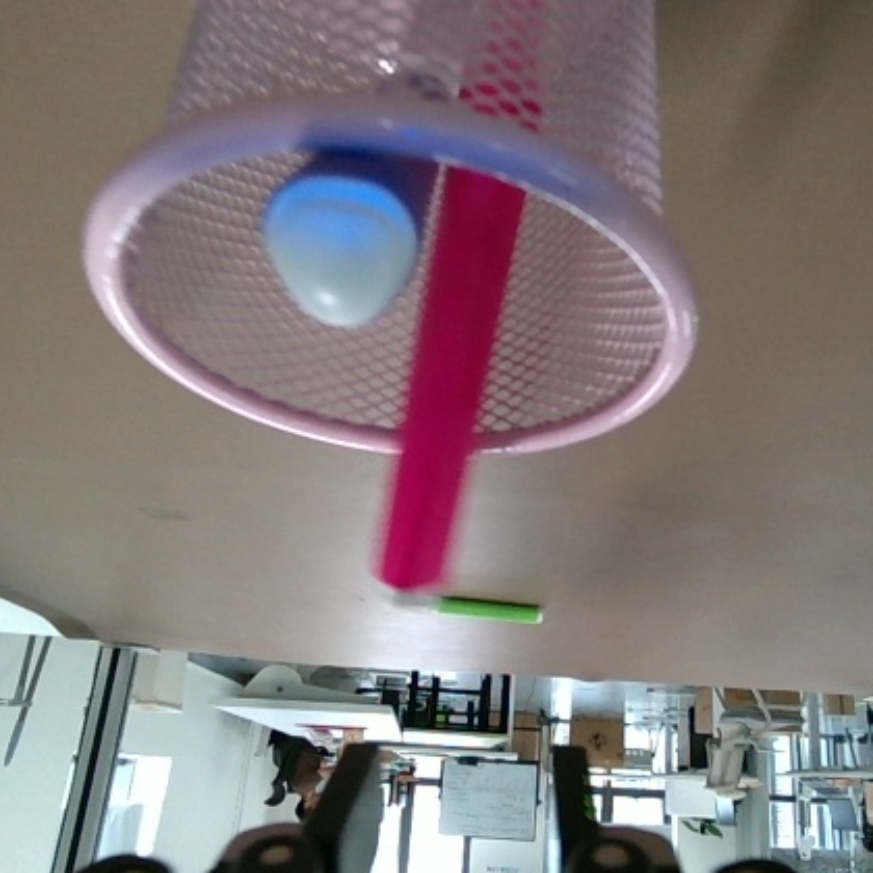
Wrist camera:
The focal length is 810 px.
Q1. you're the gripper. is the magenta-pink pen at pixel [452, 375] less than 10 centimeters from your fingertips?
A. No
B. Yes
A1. B

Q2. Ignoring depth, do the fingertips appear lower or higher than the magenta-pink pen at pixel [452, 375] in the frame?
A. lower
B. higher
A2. A

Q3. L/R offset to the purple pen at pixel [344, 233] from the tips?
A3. Left by 1.3 centimeters

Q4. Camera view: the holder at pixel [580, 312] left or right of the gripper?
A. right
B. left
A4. A

